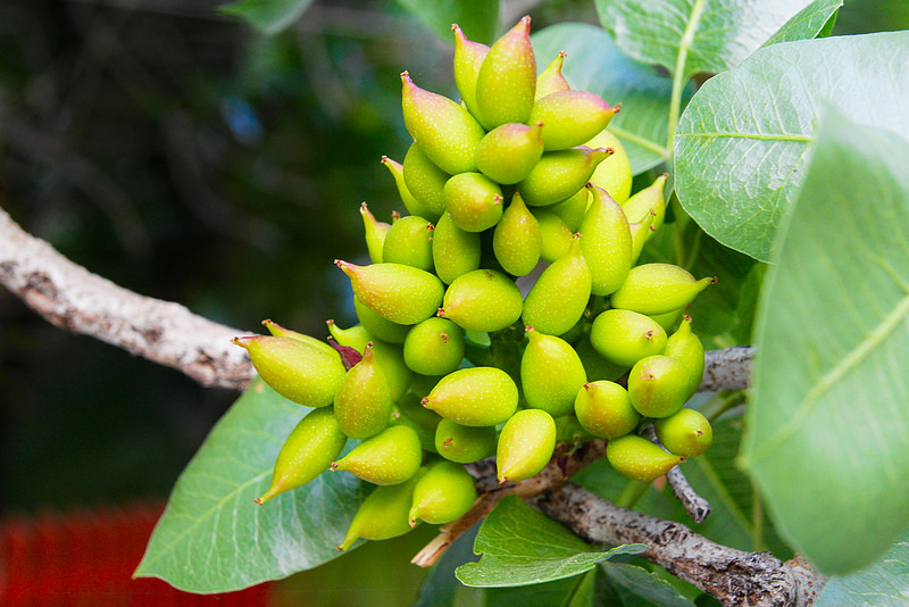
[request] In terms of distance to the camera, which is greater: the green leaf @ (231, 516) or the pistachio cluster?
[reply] The green leaf.
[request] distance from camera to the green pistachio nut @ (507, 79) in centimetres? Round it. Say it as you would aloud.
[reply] Eighteen centimetres.
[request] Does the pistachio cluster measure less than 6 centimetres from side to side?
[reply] No.
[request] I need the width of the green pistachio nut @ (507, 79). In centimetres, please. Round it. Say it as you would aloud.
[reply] One centimetre.
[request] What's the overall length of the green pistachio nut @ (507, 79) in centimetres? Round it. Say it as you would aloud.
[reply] Two centimetres.
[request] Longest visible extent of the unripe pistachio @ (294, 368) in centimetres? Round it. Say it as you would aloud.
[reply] Two centimetres.
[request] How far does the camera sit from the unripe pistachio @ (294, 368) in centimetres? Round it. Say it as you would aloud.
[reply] Nineteen centimetres.
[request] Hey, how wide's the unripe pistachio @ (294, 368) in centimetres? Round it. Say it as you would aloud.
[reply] One centimetre.
